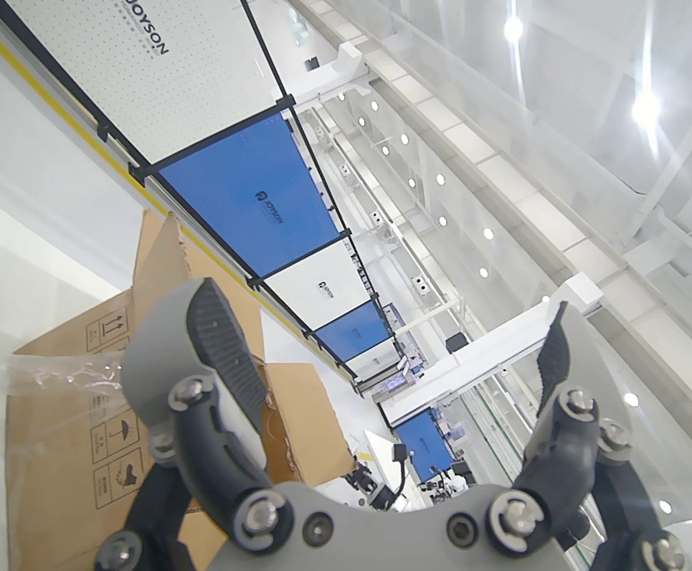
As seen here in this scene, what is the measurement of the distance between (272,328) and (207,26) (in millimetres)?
2594

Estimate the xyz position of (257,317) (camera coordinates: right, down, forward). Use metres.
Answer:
(-0.169, 0.061, 0.683)

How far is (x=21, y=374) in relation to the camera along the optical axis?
37.0 centimetres

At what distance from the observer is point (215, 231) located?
10.183ft

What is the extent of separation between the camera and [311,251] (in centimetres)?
376.1

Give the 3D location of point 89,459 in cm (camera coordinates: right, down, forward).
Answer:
(-21.6, 14.6, 30.2)

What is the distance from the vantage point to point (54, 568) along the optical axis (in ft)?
0.925

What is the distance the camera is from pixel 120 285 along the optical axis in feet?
5.709

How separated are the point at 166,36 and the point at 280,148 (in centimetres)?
96.8

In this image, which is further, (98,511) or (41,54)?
(41,54)

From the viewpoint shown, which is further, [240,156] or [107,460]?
[240,156]

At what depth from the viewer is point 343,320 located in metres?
5.092

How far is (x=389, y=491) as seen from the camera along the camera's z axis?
2.422ft

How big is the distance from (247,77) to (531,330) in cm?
681.6

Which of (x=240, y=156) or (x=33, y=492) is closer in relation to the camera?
(x=33, y=492)

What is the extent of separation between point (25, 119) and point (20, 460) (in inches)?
78.13

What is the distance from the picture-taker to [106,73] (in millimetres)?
1999
